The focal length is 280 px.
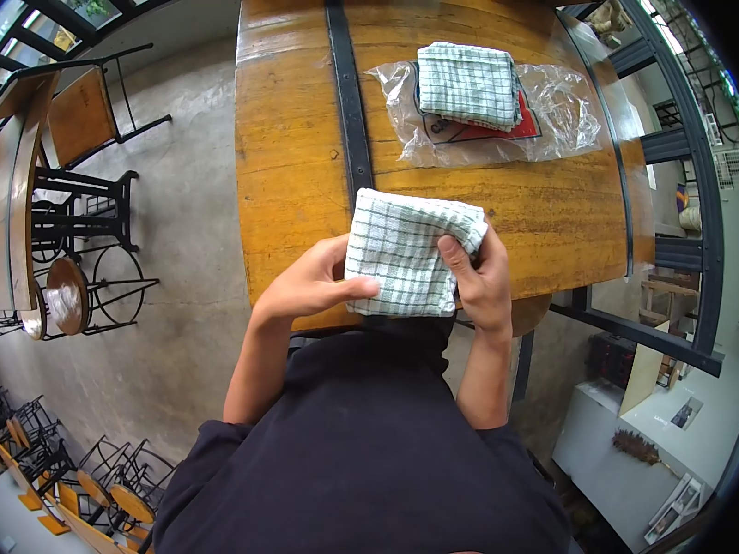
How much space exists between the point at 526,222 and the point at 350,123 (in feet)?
0.955

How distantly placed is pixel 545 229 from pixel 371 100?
1.066ft

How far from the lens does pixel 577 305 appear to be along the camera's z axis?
803mm

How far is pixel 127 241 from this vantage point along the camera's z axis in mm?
936

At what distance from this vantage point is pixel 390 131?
1.134ft

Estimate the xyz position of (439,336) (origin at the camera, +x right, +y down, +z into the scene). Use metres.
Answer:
(0.154, 0.128, 0.600)

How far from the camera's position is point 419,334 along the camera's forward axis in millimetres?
641

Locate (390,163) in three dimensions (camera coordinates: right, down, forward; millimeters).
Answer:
(29, -149, 350)

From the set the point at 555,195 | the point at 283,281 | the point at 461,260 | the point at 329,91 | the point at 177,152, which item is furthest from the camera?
the point at 177,152

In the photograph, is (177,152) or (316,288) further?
(177,152)

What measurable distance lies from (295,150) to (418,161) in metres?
0.161

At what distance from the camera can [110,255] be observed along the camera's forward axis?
3.146 feet

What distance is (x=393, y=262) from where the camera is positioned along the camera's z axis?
0.857 feet

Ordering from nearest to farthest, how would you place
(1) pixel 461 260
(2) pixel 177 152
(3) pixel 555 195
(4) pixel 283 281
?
(1) pixel 461 260 → (4) pixel 283 281 → (3) pixel 555 195 → (2) pixel 177 152

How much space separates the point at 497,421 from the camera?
13.64 inches

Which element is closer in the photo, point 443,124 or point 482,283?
point 482,283

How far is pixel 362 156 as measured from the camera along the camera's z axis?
0.336 metres

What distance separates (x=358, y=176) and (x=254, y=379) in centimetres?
28.6

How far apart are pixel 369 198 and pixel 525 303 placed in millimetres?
719

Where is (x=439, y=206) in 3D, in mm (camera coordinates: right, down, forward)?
(58, -58, 226)

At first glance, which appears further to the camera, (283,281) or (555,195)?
(555,195)

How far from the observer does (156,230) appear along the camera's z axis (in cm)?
101.3

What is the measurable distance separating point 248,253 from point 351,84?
0.896ft
